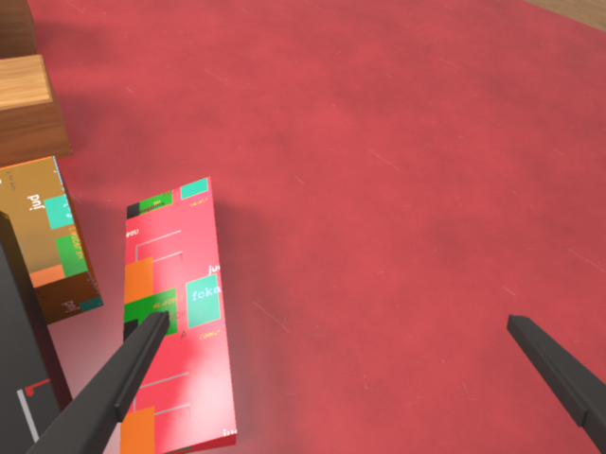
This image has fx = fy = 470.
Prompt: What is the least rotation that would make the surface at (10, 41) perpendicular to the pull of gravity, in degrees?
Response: 90

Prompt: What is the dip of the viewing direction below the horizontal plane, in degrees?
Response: 53

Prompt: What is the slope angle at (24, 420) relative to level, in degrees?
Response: 33

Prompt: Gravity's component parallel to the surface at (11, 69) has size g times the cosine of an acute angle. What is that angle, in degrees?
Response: 90

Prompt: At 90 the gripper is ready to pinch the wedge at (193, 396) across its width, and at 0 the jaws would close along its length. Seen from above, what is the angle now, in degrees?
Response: 79

